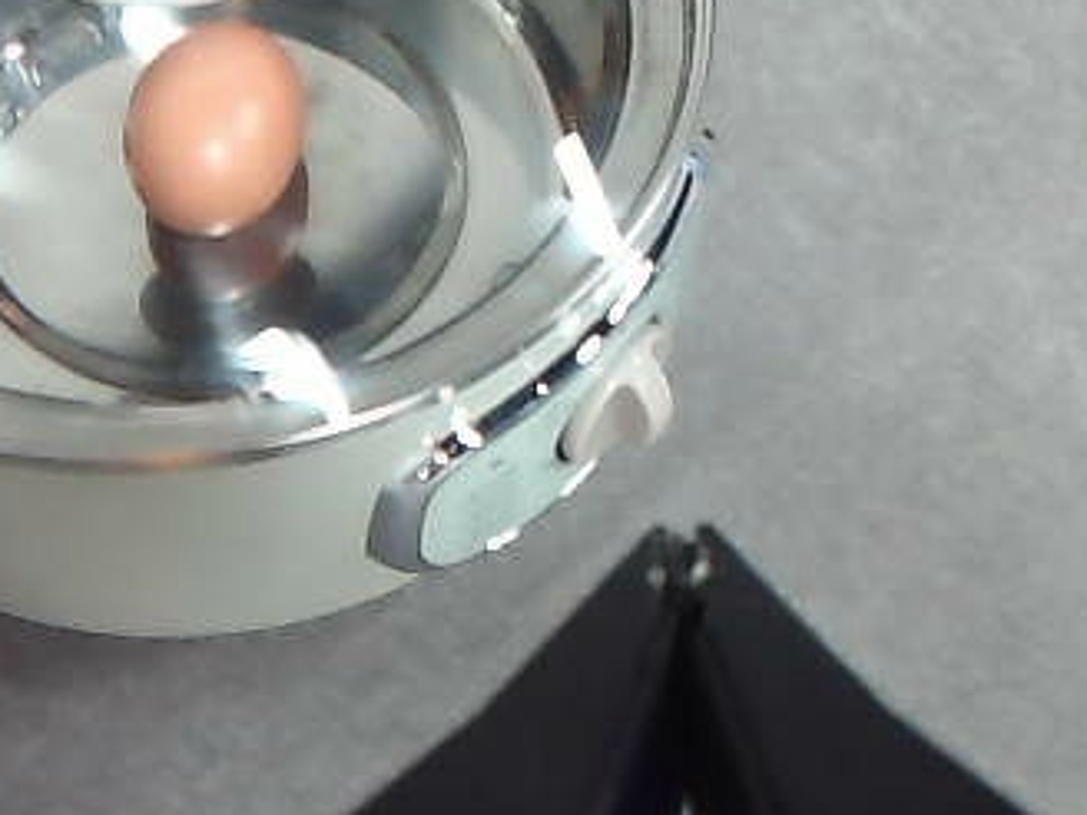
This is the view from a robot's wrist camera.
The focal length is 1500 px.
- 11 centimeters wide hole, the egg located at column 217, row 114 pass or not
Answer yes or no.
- Yes
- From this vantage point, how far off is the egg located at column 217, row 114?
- 36.4 centimeters
